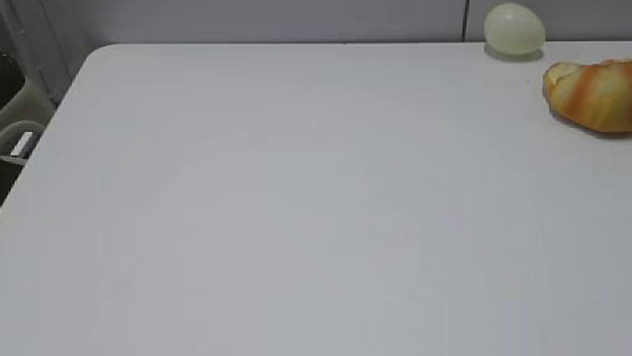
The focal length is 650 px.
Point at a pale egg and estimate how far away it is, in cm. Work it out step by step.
Location: (512, 26)
Opposite edges: (484, 29), (544, 29)
Apparent span = 544 - 484 = 60 px
Actual span ≈ 5.7 cm
Depth = focal length · actual span / apparent span = 650 · 5.7 / 60 = 61.8 cm
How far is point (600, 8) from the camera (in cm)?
65.5
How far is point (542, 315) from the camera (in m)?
0.43
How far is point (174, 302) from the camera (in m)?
0.44
